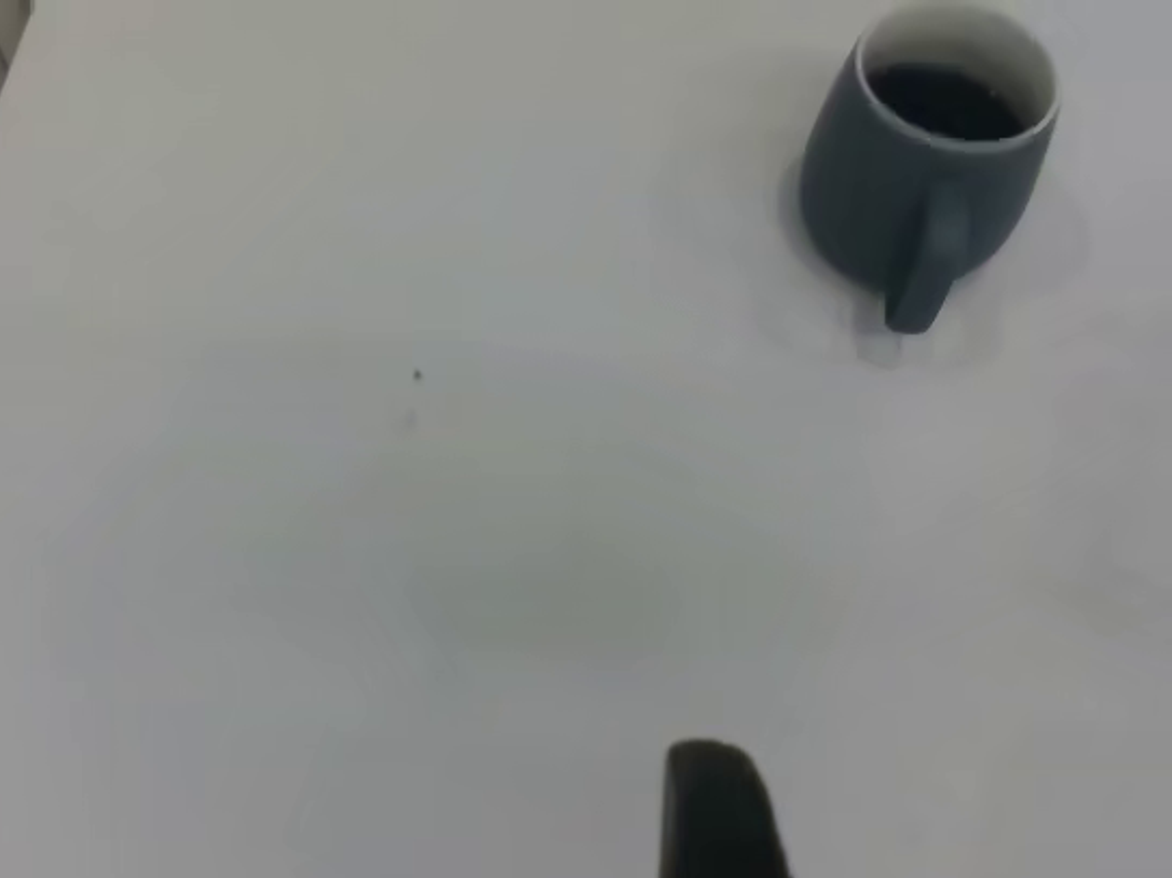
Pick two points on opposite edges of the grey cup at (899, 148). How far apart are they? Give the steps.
True span: about 8.9 cm
Endpoints: (822, 110), (1023, 210)
Span in pixels = sqrt((1023 - 822)^2 + (210 - 110)^2) = 225 px
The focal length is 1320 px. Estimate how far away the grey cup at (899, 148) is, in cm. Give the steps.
Distance from the camera = focal length * true span / span in pixels = 1320 * 8.9 / 225 = 52.2 cm
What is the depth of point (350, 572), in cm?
50.6
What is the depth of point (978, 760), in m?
0.474
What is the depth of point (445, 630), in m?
0.495
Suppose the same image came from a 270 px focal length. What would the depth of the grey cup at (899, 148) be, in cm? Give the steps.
Distance from the camera = focal length * true span / span in pixels = 270 * 8.9 / 225 = 10.7 cm
